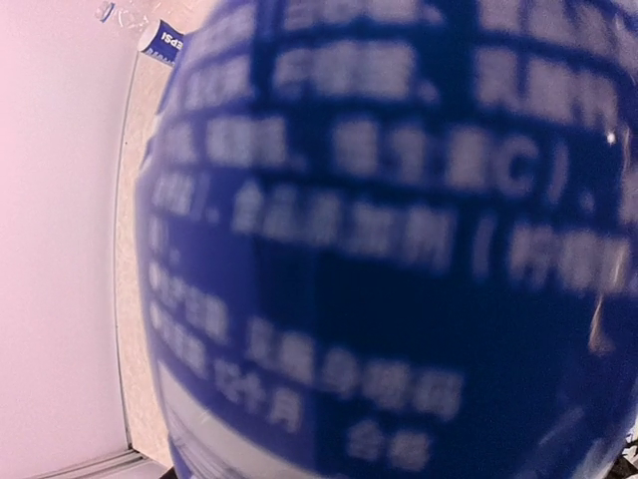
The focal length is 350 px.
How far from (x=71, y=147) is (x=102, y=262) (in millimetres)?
253

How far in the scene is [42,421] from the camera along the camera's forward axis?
45.4 cm

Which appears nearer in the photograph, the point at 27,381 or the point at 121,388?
the point at 27,381

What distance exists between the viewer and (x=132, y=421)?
582 millimetres

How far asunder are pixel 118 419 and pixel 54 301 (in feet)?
0.955

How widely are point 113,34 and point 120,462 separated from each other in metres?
0.983

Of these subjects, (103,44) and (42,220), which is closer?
(42,220)

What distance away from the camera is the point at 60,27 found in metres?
0.528

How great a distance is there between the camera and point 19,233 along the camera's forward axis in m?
0.479

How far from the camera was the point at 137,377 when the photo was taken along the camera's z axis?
0.574 m

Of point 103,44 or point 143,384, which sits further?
point 103,44

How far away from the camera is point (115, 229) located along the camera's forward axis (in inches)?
25.43

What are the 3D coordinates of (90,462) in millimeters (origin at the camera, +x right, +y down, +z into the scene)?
(-470, 454, 510)

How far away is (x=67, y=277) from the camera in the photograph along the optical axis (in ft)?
1.851

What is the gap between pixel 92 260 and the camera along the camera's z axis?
2.040ft

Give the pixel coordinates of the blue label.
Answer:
(399, 249)

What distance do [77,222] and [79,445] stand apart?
0.460 meters

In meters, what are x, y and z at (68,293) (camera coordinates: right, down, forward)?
(-0.494, 0.105, 0.564)
